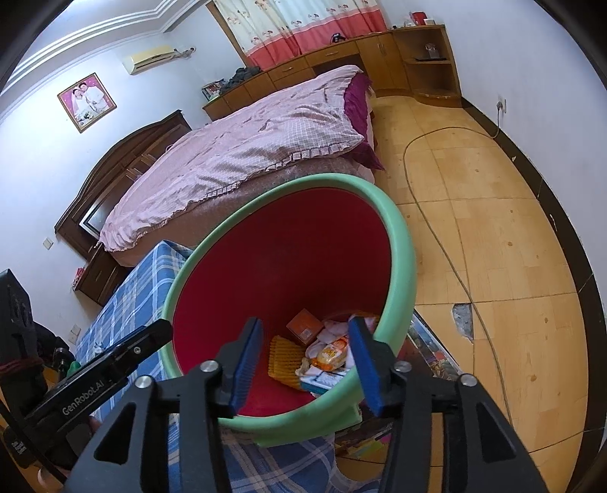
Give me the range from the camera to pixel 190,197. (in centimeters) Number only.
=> 79.4
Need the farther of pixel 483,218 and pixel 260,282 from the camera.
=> pixel 483,218
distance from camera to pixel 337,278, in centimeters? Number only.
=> 33.1
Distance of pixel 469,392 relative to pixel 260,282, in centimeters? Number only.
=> 28.9
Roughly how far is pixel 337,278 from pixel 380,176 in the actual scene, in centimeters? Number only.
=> 101.6
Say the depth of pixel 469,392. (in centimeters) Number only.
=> 5.5
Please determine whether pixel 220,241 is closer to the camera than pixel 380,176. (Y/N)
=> Y.
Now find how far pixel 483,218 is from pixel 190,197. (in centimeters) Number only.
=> 117.3
